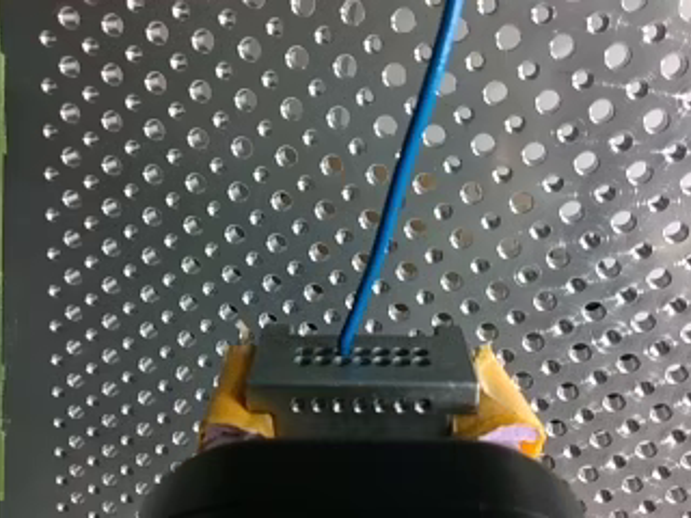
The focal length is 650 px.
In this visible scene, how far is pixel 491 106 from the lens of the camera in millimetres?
255

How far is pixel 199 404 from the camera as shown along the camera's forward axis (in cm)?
33.3

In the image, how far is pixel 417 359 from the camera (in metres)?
0.124

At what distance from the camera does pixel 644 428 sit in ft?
0.941

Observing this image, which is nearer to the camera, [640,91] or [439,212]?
[640,91]

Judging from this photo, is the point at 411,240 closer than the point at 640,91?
No

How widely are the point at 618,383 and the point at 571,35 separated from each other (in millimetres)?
147

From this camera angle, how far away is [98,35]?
0.914 feet

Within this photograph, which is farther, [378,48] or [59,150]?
[59,150]

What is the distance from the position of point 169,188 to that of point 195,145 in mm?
24

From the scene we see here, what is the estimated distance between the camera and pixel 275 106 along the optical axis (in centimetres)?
27.3

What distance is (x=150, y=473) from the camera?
0.356 m

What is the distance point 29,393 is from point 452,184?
254 millimetres

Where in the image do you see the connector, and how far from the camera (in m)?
(363, 367), 0.122 m

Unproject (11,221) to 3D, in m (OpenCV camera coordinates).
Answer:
(-0.162, -0.018, 0.319)

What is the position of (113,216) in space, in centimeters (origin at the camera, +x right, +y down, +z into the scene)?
(-10.8, -2.0, 30.7)

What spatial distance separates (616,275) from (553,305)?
0.028m

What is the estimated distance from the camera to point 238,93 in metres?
0.275
